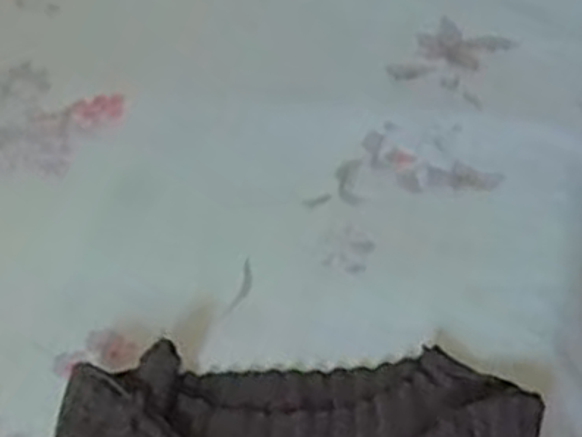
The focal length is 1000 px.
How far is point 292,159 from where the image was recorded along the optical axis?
2.114ft

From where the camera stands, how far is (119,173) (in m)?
0.652

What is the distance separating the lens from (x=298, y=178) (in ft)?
2.080

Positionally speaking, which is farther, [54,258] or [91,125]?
[91,125]

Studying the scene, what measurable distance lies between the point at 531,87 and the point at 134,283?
0.283 metres

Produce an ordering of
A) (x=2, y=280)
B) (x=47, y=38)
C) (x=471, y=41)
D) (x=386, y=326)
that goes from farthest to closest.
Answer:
(x=47, y=38)
(x=471, y=41)
(x=2, y=280)
(x=386, y=326)

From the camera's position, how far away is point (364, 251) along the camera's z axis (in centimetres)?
57.8

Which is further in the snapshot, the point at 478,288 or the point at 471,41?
the point at 471,41

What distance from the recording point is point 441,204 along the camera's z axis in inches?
23.54

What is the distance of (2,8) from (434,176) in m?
0.390

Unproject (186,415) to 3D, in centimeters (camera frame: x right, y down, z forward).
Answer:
(-5.1, 9.9, 51.1)

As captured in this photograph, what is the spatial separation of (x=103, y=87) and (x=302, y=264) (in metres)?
0.223

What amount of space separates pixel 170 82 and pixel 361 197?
0.560 feet

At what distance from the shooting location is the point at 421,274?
0.559 metres

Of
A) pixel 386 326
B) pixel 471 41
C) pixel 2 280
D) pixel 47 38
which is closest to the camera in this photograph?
pixel 386 326

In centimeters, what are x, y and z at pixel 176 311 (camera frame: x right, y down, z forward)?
(-6.2, 5.2, 56.6)

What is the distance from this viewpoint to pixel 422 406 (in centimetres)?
48.8

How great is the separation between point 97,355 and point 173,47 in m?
0.257

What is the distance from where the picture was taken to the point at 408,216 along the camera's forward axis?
0.596m

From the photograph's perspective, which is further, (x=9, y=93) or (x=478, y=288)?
(x=9, y=93)

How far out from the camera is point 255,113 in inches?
26.31

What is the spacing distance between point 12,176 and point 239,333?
0.697ft

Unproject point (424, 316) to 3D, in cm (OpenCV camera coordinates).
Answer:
(7.2, 5.3, 53.6)
